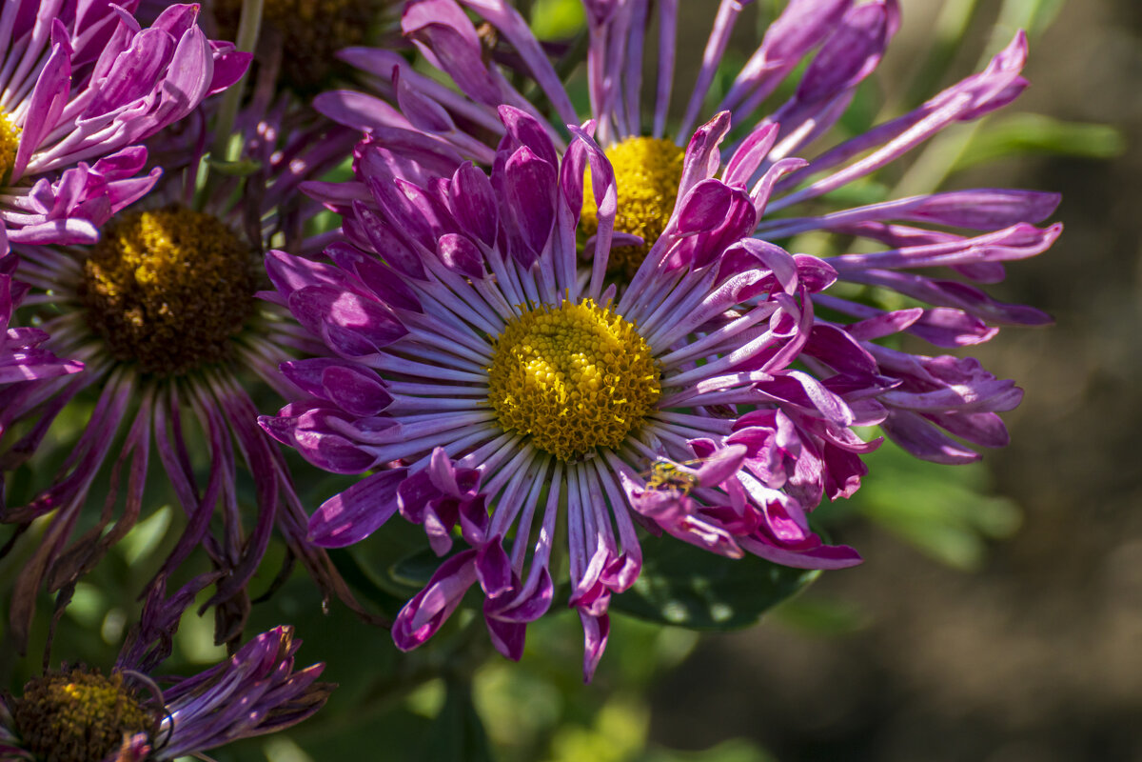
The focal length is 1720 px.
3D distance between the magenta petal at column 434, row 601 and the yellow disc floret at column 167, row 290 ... 2.1 in.
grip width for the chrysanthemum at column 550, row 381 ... 2.4 in.
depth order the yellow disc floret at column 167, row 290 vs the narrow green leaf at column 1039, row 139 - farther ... The narrow green leaf.
